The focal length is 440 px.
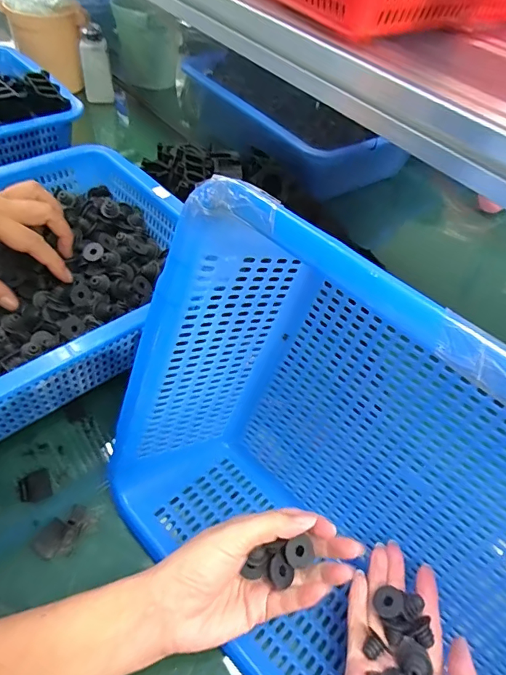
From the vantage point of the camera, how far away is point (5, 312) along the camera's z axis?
45.3 centimetres

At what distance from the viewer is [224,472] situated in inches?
16.87

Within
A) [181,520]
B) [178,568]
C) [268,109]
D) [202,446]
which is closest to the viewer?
[178,568]

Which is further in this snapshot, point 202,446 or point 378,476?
point 202,446

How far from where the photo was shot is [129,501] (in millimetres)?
384

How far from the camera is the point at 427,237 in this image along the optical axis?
2.64 m

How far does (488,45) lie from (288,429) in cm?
38.9

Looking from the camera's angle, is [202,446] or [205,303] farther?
[202,446]

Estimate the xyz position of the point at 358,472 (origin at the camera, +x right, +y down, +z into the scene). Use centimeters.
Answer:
(8.7, 11.0, 36.4)

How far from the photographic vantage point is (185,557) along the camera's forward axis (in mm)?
286

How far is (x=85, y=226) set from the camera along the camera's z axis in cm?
49.0

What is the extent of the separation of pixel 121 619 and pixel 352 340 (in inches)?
9.55

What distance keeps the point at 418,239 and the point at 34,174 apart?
8.281 feet

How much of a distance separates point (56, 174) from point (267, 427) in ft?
1.35

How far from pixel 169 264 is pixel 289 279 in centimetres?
10.3

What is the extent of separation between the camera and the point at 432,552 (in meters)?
0.34

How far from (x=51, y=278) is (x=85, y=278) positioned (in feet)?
0.12

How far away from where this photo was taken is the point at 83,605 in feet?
0.93

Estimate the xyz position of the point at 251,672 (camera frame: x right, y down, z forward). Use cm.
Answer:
(-0.1, 24.4, 32.3)

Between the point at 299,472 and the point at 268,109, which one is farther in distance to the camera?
the point at 268,109

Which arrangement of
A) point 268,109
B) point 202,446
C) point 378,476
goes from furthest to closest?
point 268,109, point 202,446, point 378,476

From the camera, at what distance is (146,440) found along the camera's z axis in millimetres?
375

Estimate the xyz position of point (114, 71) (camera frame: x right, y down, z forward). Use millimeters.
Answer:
(-318, -613, 1019)
